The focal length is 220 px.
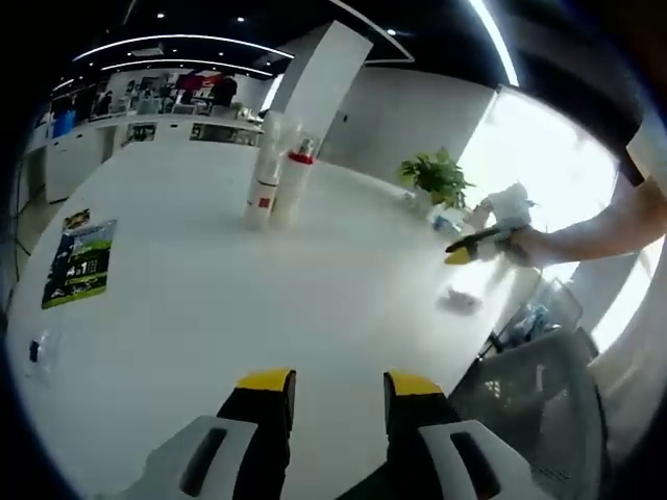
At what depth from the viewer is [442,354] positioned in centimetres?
27.9

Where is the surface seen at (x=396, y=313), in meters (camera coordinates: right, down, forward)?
(0.081, 0.059, 0.315)

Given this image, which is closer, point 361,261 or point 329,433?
point 329,433

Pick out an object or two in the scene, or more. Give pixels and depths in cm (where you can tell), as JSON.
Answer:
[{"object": "tall white tube", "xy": [269, 146], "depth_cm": 27.3}, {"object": "red collar", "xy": [300, 158], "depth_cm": 31.2}, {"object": "green leaflet", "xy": [75, 266]}, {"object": "potted plant", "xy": [438, 177], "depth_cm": 91.5}, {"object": "small white bottle", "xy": [257, 200], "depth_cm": 30.0}, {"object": "white table", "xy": [208, 302], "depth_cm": 19.7}]

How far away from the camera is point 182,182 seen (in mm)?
366

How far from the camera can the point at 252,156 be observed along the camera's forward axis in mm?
730

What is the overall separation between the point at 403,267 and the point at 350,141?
123.82 inches

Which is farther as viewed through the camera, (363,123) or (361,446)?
(363,123)

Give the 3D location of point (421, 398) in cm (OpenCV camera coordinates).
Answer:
(3.4, 5.3, 7.9)

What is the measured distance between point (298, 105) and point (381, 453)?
2.90 m

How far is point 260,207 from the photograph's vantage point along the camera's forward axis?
0.31m

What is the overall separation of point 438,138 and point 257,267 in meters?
2.70

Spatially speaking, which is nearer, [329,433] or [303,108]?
[329,433]

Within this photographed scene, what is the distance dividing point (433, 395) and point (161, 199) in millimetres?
468

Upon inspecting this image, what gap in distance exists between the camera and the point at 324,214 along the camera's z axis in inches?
19.96

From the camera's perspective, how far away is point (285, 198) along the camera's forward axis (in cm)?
34.7

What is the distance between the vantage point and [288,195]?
1.131 ft

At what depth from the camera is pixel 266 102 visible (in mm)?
4109
